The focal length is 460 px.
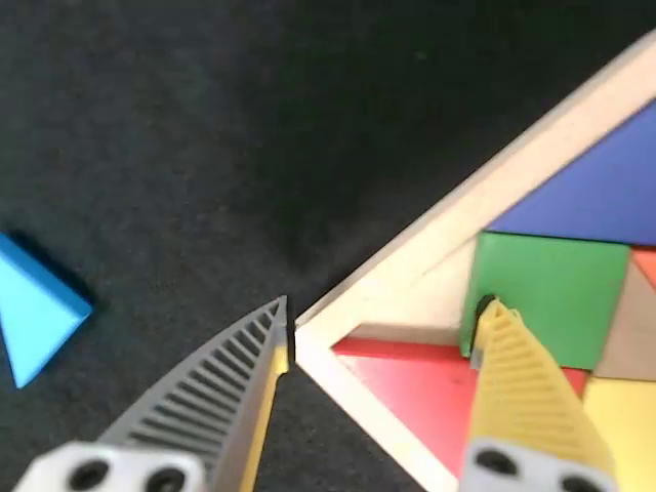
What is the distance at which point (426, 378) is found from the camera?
0.141m

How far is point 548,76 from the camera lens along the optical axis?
0.408 feet

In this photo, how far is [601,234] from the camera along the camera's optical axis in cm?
12.6

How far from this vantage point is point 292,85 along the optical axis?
0.130m

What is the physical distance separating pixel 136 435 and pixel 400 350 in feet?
0.273

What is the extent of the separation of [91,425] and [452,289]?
0.136 metres

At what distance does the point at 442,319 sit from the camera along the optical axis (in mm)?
141

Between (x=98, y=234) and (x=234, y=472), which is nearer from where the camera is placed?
(x=234, y=472)

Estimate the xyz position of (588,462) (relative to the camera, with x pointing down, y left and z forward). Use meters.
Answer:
(0.036, -0.043, 0.076)

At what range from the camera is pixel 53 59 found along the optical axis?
133 mm

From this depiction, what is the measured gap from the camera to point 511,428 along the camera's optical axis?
0.084 metres

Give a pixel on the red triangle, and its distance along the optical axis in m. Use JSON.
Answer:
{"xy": [411, 379], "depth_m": 0.142}

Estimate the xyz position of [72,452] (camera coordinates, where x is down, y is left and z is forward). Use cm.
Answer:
(3.3, 4.0, 7.3)

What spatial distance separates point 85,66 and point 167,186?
40 mm

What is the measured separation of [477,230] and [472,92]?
0.123 ft

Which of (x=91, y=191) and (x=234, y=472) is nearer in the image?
(x=234, y=472)

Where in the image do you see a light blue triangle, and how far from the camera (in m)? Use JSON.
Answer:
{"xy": [37, 306], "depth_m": 0.143}

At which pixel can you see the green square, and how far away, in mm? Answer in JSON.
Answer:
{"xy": [554, 291], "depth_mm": 132}

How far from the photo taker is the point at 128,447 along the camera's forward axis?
0.255ft

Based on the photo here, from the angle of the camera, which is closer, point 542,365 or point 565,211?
point 542,365
